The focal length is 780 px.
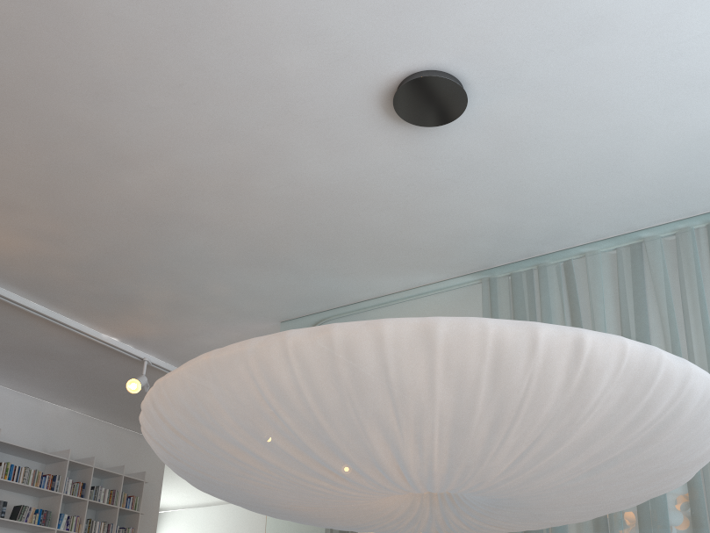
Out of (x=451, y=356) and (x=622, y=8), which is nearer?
(x=451, y=356)

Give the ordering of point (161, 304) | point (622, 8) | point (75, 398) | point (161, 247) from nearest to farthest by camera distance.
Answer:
point (622, 8) < point (161, 247) < point (161, 304) < point (75, 398)

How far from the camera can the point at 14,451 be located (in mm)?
4962

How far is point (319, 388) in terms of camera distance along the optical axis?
1.42 meters

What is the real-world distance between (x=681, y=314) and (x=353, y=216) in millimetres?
1352

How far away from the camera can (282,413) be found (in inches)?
58.3

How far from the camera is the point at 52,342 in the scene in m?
4.45

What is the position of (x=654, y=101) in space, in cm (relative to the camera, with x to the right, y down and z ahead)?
(97, -53, 255)

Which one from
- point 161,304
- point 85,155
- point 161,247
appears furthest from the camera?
point 161,304

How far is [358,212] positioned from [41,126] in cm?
119

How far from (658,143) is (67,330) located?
316 centimetres

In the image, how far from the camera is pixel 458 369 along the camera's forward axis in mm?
1359

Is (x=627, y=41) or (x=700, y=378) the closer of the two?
(x=700, y=378)

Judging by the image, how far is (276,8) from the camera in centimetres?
229

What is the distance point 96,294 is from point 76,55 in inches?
66.0

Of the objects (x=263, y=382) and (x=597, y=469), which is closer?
(x=263, y=382)

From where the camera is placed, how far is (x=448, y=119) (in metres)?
2.62

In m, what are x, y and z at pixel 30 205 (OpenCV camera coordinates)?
(-1.30, -0.24, 3.22)

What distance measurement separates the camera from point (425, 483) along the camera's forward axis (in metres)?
1.65

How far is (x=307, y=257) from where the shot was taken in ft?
11.5

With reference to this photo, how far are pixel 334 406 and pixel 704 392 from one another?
745mm

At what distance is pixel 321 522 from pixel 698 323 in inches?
66.6

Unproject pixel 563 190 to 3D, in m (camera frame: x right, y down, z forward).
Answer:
(0.80, -0.29, 3.00)
